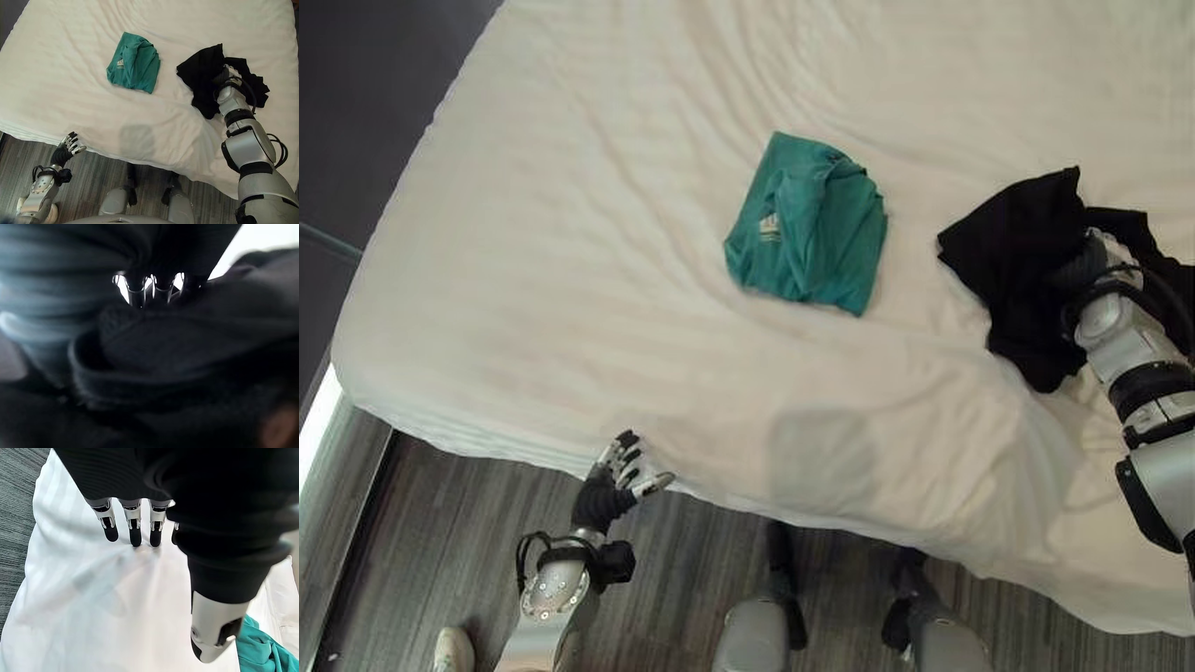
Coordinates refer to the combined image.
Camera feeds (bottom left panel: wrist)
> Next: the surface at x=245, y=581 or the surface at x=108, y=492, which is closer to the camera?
surface at x=245, y=581
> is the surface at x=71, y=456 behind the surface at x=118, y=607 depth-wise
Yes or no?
no
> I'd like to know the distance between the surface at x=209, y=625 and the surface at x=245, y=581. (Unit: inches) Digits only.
1.1
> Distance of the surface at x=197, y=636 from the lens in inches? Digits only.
3.2
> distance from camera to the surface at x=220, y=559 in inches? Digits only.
2.1
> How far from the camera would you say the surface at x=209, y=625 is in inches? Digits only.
2.8
